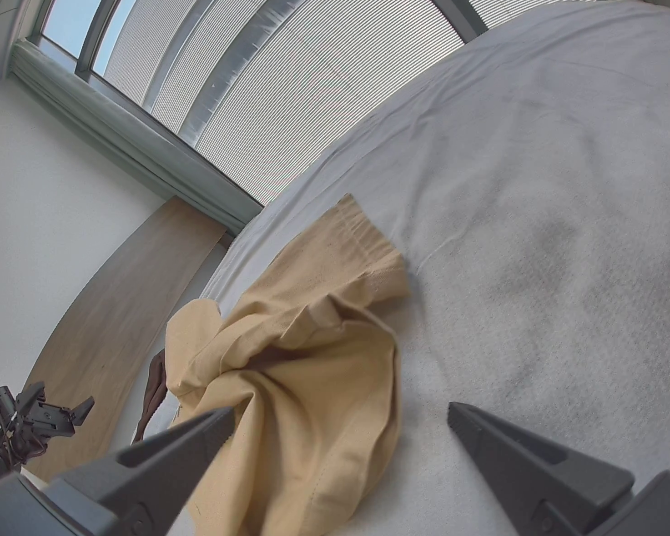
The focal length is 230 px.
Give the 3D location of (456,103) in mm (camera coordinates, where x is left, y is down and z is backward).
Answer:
(-165, -231, -268)

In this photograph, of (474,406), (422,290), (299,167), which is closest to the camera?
(474,406)

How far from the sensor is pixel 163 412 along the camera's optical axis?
341 mm

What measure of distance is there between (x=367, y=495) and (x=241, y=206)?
1.379 meters

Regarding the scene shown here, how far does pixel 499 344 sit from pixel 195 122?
154.0 centimetres

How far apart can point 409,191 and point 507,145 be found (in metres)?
0.093

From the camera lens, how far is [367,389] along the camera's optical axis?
0.108 metres

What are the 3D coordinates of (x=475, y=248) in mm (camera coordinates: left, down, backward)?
(-76, -11, -115)

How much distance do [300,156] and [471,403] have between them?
4.124ft

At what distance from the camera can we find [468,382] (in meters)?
0.081

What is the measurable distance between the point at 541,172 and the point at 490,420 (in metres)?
0.138

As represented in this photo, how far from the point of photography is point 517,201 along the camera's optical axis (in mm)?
110

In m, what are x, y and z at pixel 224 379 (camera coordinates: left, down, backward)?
(0.079, 0.077, -0.146)

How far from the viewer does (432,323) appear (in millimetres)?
110

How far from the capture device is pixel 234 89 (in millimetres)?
933

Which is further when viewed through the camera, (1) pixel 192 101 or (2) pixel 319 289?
(1) pixel 192 101

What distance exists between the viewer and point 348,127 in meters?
1.028

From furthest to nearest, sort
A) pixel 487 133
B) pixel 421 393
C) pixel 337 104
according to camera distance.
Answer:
1. pixel 337 104
2. pixel 487 133
3. pixel 421 393

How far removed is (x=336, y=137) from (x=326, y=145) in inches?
2.48

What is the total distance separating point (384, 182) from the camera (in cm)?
26.6

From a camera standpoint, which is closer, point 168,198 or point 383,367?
point 383,367

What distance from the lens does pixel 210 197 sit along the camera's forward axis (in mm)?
1204
